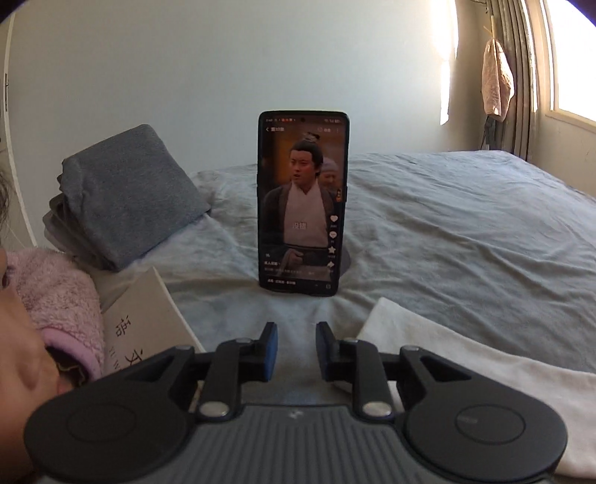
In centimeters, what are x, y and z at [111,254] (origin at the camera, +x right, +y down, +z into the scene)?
(-18.8, -0.8, 23.9)

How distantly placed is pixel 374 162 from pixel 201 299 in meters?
0.566

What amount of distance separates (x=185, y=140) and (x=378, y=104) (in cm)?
107.4

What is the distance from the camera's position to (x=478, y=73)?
1524 millimetres

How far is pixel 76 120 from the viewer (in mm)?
737

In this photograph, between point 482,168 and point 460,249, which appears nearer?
point 460,249

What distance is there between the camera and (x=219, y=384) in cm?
7.1

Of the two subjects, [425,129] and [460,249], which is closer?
[460,249]

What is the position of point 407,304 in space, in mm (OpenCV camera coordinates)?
(94, 35, 221)

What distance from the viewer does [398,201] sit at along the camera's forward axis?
42.7cm

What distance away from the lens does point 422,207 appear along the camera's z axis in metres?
0.407

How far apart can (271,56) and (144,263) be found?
3.899 feet

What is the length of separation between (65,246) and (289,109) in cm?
117.0

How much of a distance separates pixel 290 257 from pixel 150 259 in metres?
0.150

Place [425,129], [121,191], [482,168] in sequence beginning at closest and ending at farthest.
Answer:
[121,191] < [482,168] < [425,129]

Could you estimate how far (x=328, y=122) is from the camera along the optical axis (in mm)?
203

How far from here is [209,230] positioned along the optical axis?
335mm

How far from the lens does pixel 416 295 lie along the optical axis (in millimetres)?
230

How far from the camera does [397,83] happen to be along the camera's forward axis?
135.6 centimetres

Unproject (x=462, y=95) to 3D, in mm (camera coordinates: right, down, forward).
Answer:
(1319, -1329, 1628)

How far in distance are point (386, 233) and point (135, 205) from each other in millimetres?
306

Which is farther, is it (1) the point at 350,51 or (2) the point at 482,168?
(1) the point at 350,51

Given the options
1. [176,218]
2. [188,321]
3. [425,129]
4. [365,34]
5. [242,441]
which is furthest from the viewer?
[425,129]
